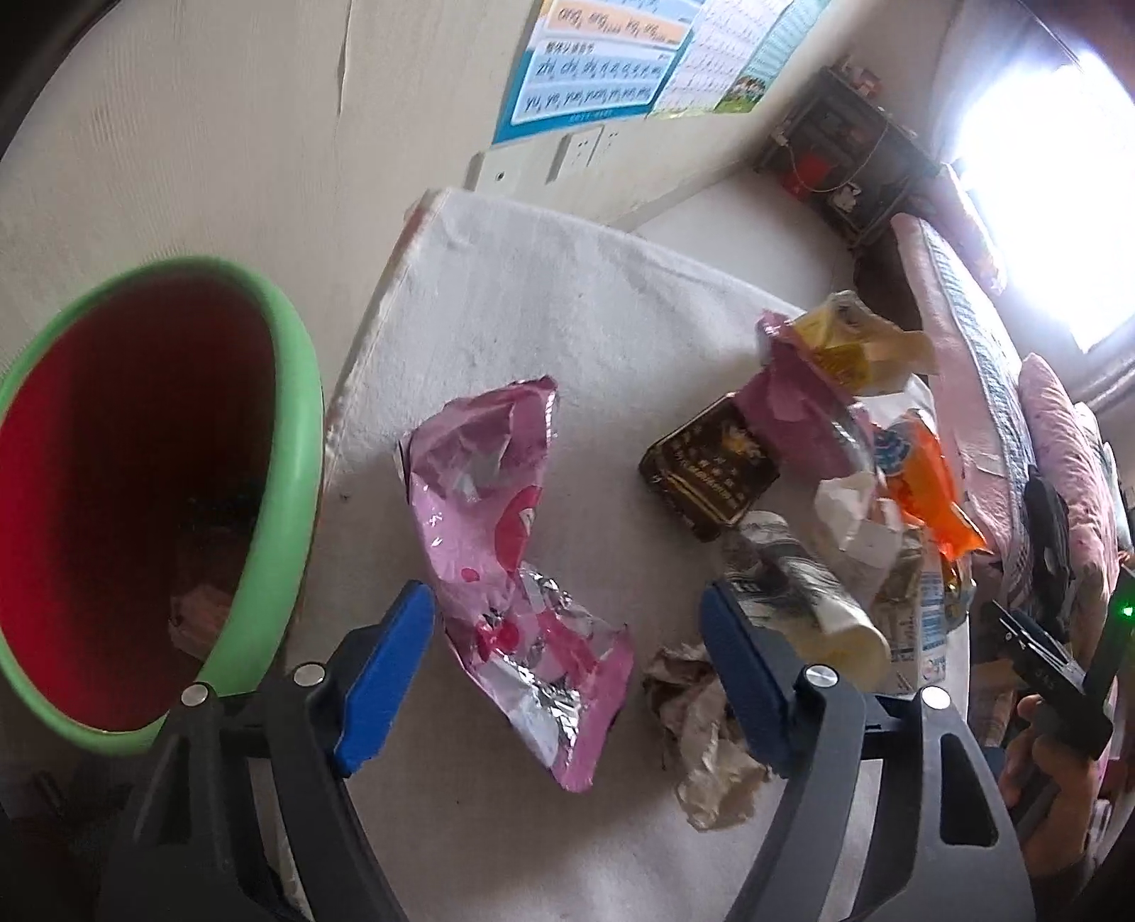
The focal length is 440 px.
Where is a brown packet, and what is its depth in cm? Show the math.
Pixel: (709, 467)
Edge pixels: (683, 425), (744, 514)
Apparent span = √((744 − 683)² + (514 − 425)²) = 108 px
Physical span ≈ 5.0 cm
Distance = focal length × physical span / apparent span = 440 × 5.0 / 108 = 20.4 cm
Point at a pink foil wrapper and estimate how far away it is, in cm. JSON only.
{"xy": [511, 538], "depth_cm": 14.0}
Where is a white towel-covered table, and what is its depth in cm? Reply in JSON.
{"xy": [567, 298], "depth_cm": 23.4}
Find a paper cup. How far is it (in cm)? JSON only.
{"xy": [815, 603], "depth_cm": 12.6}
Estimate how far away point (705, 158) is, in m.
1.012
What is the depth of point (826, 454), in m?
0.183
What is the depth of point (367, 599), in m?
0.147
